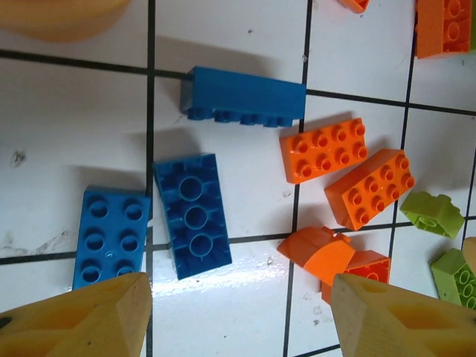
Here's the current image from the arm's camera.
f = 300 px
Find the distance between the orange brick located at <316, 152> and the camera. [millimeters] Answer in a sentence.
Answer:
The range from the camera to the orange brick located at <316, 152> is 197mm.
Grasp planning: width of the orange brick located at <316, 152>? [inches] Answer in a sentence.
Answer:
The width across the orange brick located at <316, 152> works out to 1.2in.
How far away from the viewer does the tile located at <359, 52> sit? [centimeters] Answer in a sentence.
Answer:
From the lens, the tile located at <359, 52> is about 21.0cm away.
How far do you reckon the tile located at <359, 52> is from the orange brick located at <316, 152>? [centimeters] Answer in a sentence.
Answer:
The distance from the tile located at <359, 52> to the orange brick located at <316, 152> is 8.3cm.
